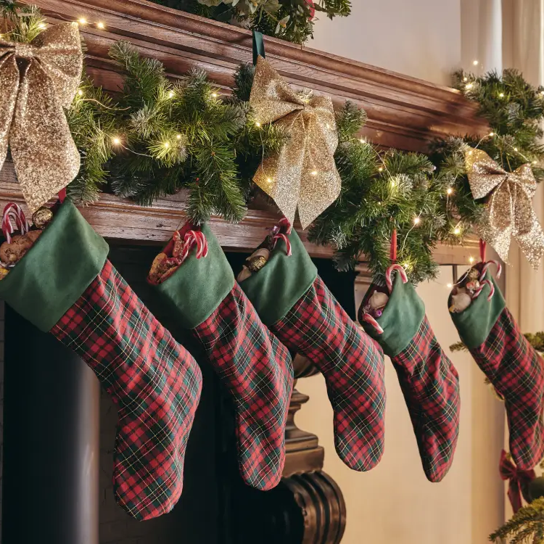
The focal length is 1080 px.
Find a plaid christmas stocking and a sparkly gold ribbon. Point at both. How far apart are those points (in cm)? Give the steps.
Plaid christmas stocking: at (112, 354), depth ≈ 157.1 cm
Sparkly gold ribbon: at (302, 148), depth ≈ 172.3 cm
Difference across the image ≈ 41.8 cm
Depth difference = 172.3 - 157.1 = 15.2 cm
Distance = √(difference across the image² + depth difference²) = √(41.8² + 15.2²) = 44.5 cm
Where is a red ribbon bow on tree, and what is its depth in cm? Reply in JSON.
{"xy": [515, 480], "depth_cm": 228.7}
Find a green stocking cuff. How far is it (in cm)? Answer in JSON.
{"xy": [54, 270], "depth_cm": 154.3}
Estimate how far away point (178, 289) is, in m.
1.636
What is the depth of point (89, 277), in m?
1.554
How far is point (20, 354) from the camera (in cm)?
169.8
